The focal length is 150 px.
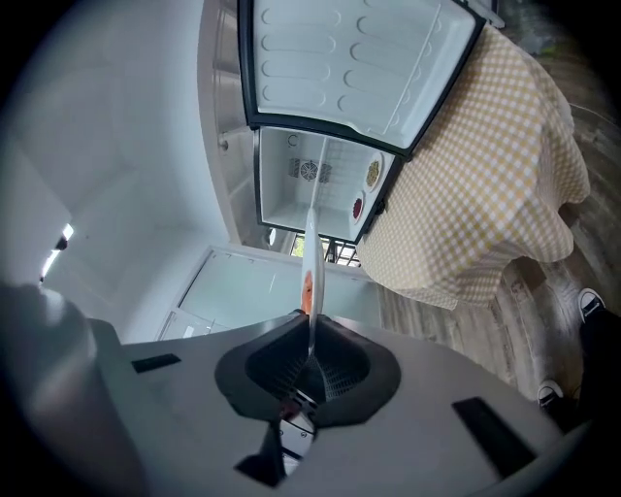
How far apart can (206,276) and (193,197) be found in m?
1.009

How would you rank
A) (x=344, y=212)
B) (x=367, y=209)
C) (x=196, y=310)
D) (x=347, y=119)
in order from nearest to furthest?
(x=347, y=119), (x=367, y=209), (x=344, y=212), (x=196, y=310)

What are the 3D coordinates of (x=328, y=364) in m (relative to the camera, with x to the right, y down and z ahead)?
(0.012, 0.081, 0.082)

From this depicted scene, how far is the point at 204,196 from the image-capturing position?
4.883ft

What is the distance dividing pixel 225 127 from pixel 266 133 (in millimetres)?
3462

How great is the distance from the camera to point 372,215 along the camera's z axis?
52.7 centimetres

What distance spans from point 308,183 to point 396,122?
0.471 m

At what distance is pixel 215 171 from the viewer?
132.0 cm

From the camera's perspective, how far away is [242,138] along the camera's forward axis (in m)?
3.040

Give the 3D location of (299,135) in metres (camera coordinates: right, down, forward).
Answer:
(-0.045, -0.450, 0.522)

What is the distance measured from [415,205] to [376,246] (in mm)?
230

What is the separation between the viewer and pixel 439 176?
0.820 ft

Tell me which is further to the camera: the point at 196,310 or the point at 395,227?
the point at 196,310

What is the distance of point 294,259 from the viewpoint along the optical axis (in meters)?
1.914

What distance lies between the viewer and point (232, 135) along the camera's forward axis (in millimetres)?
2640

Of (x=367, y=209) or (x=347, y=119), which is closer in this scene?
(x=347, y=119)

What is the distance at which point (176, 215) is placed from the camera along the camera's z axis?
1.802 m

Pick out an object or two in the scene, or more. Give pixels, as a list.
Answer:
- plate (312, 262)
